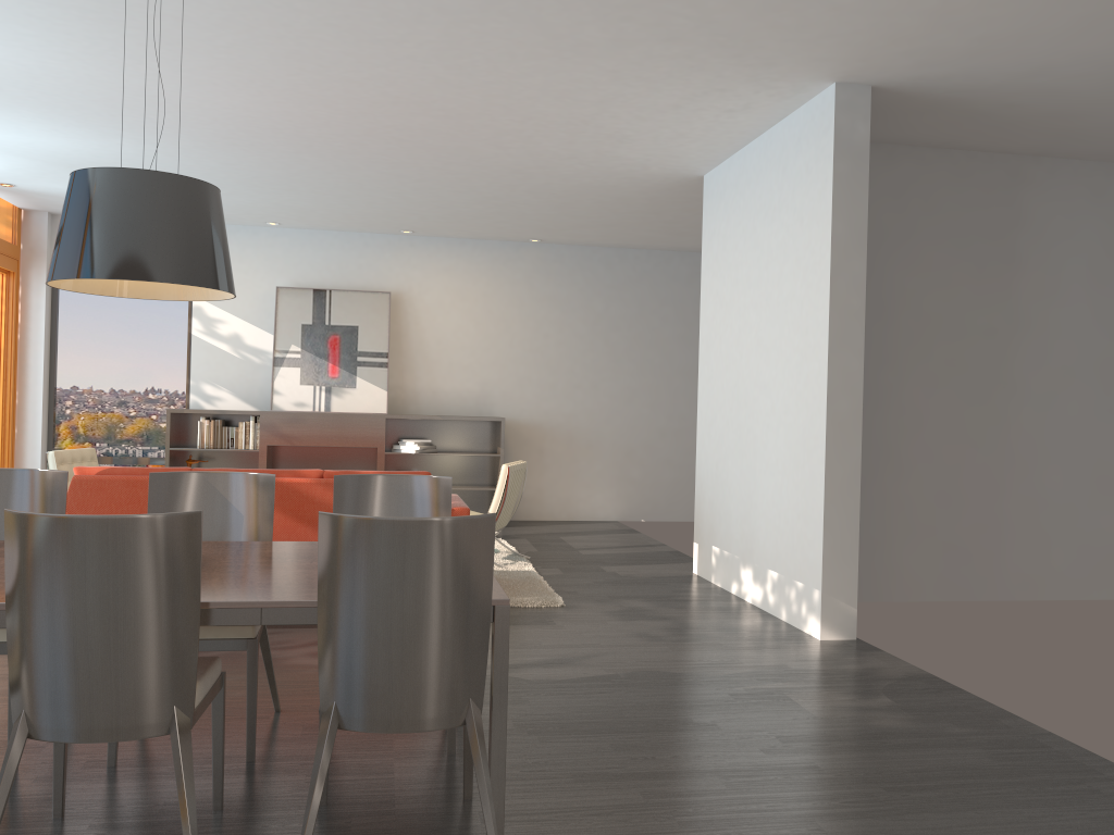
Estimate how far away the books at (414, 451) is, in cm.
1022.2
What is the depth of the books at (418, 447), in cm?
1022.2
